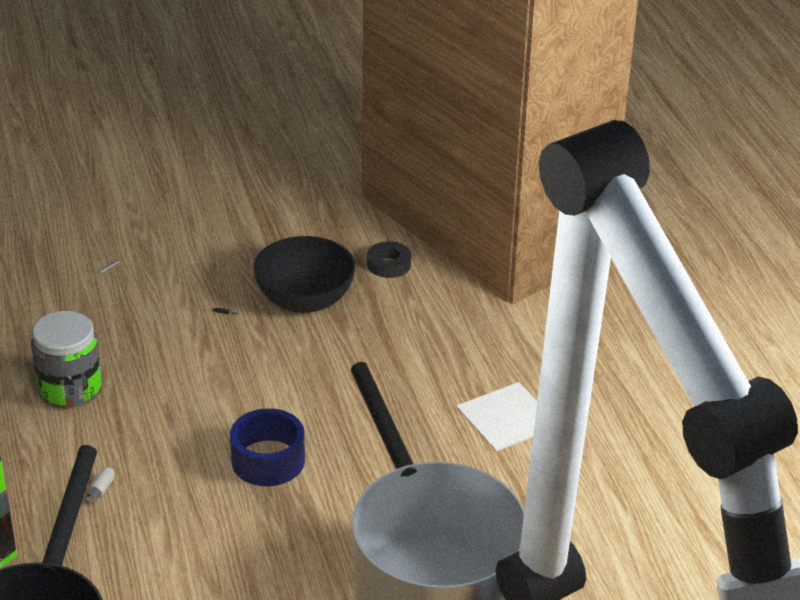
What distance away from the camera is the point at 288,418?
2.238 metres

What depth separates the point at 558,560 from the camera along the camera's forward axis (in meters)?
1.858

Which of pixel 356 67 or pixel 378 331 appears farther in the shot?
pixel 356 67

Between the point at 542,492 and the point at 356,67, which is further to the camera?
the point at 356,67

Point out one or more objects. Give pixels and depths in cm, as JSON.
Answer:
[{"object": "jar", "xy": [66, 359], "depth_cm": 226.2}]

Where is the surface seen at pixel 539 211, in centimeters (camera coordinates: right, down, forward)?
(19.3, -12.2, 244.0)

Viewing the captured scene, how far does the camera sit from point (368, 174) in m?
2.674

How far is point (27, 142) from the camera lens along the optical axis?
2819 millimetres

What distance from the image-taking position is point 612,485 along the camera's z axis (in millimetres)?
2221

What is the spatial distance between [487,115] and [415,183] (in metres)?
0.239

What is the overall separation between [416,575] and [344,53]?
123.4cm

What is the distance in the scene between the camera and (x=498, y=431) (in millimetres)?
2293

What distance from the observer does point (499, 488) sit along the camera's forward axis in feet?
6.763

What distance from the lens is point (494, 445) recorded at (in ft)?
7.454

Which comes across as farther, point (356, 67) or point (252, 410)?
point (356, 67)

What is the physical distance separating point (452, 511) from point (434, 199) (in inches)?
23.28

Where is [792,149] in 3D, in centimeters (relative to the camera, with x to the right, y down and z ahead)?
(63.3, -24.3, 284.2)

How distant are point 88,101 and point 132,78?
3.90 inches
